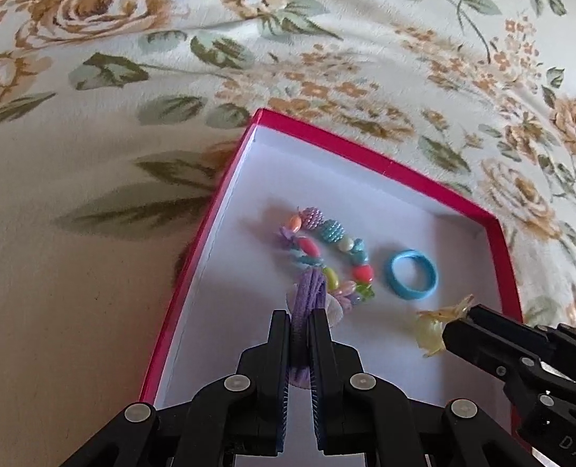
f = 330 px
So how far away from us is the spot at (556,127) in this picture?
Roughly 46.7 centimetres.

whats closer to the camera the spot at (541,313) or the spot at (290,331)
The spot at (290,331).

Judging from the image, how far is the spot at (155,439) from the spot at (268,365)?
Roughly 3.9 centimetres.

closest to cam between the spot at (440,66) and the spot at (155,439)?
The spot at (155,439).

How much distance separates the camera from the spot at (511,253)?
Roughly 26.0 centimetres.

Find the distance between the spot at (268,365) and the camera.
Roughly 8.7 centimetres.

